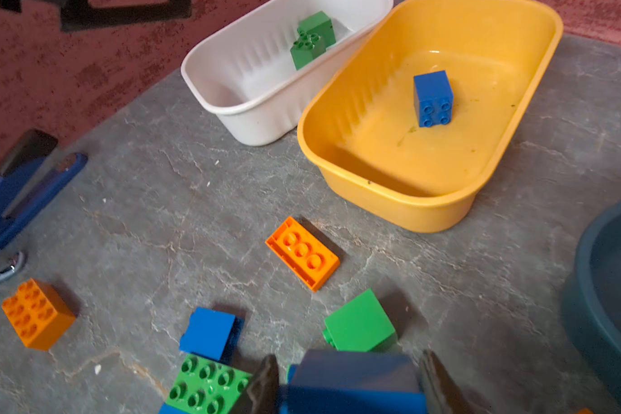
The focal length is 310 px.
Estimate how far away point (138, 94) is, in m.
0.527
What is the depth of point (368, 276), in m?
0.250
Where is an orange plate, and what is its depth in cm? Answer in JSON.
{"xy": [300, 249], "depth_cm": 26.6}
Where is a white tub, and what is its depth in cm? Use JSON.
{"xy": [240, 75], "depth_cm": 42.7}
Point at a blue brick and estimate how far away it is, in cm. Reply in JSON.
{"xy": [433, 91], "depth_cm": 29.3}
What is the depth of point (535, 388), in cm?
19.0
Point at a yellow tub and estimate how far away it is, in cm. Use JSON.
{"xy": [409, 172], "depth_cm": 29.1}
